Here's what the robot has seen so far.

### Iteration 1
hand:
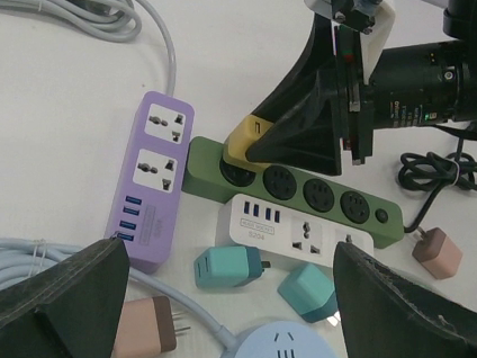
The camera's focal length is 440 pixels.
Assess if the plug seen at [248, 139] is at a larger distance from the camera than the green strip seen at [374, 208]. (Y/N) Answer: N
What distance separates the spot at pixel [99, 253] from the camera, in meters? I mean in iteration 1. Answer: approx. 0.124 meters
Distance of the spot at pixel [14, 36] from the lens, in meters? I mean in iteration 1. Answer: approx. 0.401 meters

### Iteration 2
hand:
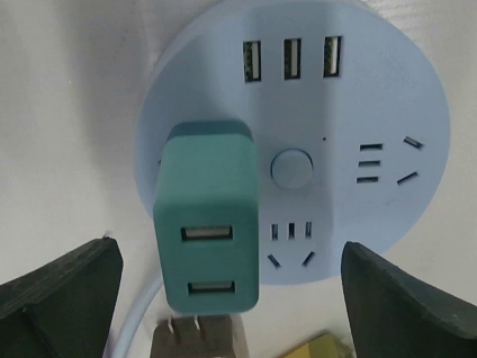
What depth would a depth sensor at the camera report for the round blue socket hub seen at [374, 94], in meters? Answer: approx. 0.137 meters
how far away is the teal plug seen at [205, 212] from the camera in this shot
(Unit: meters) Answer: approx. 0.104 meters
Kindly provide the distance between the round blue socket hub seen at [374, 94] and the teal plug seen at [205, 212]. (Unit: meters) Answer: approx. 0.069 meters
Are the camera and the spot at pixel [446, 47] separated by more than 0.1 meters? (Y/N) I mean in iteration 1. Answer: Y
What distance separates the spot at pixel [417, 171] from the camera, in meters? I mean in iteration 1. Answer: approx. 0.531 meters
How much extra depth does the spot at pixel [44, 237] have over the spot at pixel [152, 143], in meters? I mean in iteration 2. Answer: approx. 0.053 meters
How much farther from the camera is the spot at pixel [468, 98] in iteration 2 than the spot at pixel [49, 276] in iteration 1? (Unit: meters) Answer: 0.063 meters
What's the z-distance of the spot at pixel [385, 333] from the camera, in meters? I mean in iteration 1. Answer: approx. 0.091 meters
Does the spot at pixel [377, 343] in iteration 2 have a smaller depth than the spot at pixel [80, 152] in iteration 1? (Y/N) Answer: Y
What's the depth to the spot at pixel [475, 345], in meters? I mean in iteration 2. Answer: approx. 0.063 meters
